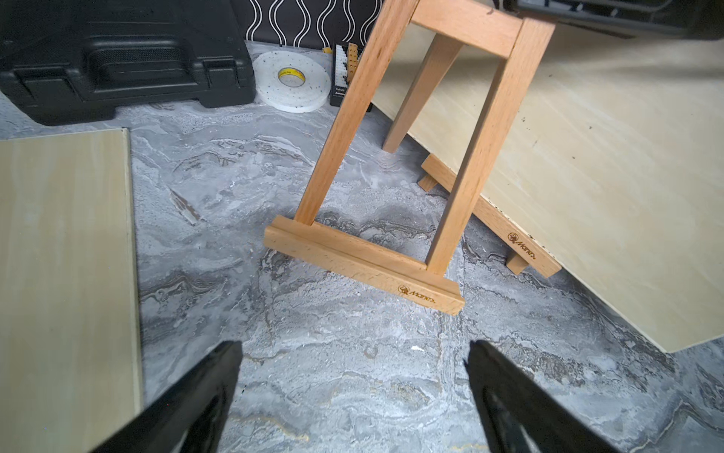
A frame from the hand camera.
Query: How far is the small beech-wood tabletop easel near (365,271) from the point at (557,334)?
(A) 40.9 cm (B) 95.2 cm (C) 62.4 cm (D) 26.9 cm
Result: (D) 26.9 cm
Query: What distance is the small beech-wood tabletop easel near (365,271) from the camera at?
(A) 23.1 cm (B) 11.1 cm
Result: (A) 23.1 cm
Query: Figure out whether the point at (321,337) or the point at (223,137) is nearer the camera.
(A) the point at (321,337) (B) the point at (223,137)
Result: (A) the point at (321,337)
